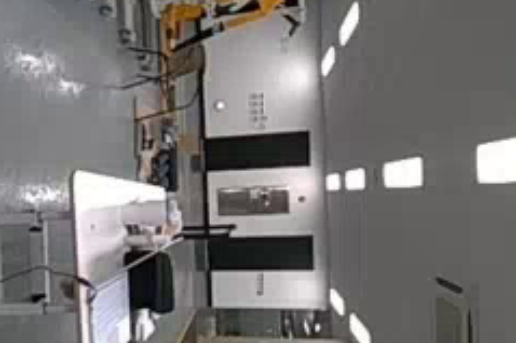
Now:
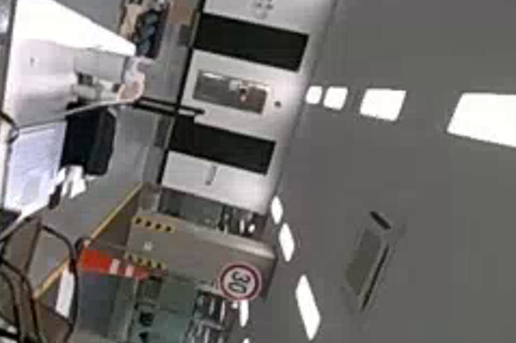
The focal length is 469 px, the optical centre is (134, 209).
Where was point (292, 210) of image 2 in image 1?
[353, 298]
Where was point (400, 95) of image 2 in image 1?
[417, 162]
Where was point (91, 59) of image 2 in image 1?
[137, 211]
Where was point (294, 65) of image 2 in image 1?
[305, 161]
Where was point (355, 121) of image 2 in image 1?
[382, 196]
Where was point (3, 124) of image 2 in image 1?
[81, 286]
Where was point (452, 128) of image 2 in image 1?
[482, 178]
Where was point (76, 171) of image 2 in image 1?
[144, 314]
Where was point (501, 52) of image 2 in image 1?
[496, 102]
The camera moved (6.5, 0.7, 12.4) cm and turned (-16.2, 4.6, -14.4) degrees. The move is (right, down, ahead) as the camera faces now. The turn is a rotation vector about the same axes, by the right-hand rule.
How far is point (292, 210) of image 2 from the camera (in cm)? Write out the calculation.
Match in image 1: (353, 298)
Lens distortion: small
Without the rotation = (353, 298) rotated by (16.2, -4.6, 14.4) degrees = (293, 209)
Shift in x = 293 - 292 = 1 px, too small to triangulate
Depth by eye ~ 763.6 cm
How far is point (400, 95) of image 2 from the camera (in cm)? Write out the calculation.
Match in image 1: (417, 162)
Lens distortion: small
Without the rotation = (417, 162) rotated by (16.2, -4.6, 14.4) degrees = (399, 97)
Shift in y = 97 - 95 = 2 px, too small to triangulate
Depth by eye ~ 441.8 cm
